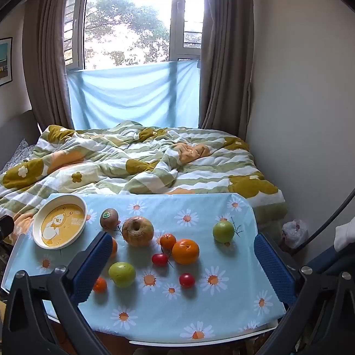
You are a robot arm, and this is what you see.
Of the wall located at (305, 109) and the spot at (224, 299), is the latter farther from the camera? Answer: No.
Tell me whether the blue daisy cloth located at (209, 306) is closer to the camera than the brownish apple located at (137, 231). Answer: Yes.
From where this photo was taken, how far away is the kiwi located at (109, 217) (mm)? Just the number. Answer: 392
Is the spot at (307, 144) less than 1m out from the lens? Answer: Yes.
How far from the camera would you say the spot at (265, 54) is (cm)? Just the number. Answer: 86.5
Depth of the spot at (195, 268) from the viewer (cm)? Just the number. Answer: 32.7
